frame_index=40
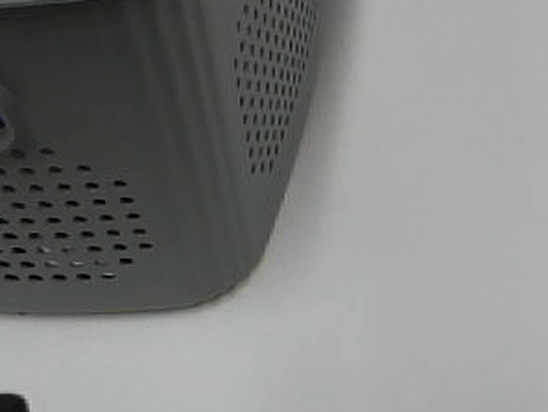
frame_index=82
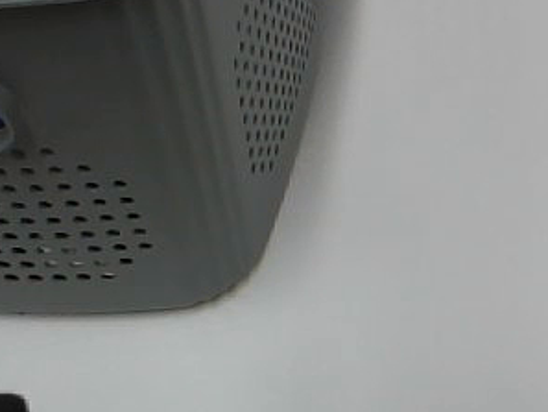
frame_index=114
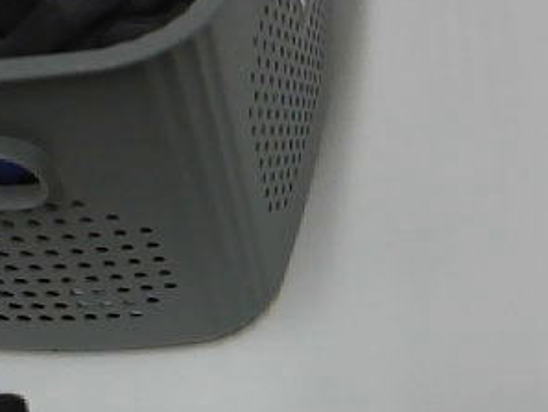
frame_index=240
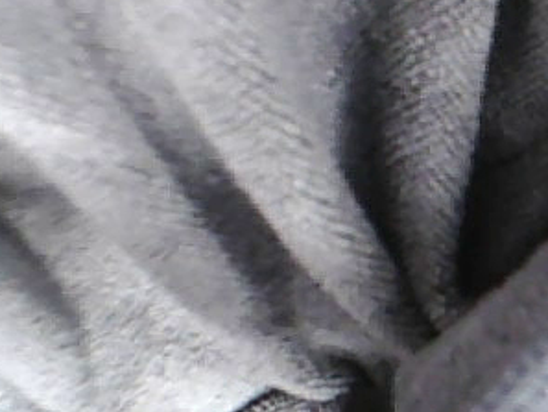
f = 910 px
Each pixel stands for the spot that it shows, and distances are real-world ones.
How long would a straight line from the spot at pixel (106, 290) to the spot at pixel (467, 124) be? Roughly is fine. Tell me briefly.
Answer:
roughly 7 centimetres
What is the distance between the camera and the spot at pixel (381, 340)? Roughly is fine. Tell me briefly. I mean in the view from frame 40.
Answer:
Maybe 41 centimetres.
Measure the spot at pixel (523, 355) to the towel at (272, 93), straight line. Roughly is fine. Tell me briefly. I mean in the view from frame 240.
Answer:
Straight line: 4 centimetres.
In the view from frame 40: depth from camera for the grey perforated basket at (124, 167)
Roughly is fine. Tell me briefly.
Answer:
The depth is 35 centimetres.
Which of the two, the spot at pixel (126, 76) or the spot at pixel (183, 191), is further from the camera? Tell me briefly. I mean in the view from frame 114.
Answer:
The more distant is the spot at pixel (183, 191).
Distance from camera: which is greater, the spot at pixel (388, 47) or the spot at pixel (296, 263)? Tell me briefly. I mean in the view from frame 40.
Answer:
The farther one is the spot at pixel (388, 47).
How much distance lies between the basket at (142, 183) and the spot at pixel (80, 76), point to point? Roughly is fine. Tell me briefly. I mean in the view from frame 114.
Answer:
Straight line: 6 centimetres.
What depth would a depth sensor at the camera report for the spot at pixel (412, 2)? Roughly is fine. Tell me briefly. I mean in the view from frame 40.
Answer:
It's roughly 56 centimetres from the lens.
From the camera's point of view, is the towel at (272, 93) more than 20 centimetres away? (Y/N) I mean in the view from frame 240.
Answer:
N.
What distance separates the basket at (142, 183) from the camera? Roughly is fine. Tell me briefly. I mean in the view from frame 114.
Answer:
I'd say 36 centimetres.
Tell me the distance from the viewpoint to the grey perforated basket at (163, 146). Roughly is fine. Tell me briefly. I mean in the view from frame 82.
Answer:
It's roughly 34 centimetres from the lens.
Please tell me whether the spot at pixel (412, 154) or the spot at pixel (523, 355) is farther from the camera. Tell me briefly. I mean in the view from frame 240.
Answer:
The spot at pixel (412, 154) is the more distant one.
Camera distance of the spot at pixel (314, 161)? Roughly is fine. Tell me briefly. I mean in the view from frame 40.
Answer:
Looks like 49 centimetres.
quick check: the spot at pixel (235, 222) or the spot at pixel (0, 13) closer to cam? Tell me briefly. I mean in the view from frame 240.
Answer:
It's the spot at pixel (0, 13).
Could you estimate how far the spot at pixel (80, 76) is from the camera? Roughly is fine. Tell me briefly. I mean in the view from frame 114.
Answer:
The spot at pixel (80, 76) sits about 31 centimetres away.
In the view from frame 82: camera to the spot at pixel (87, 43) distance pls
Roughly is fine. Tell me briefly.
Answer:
The depth is 30 centimetres.
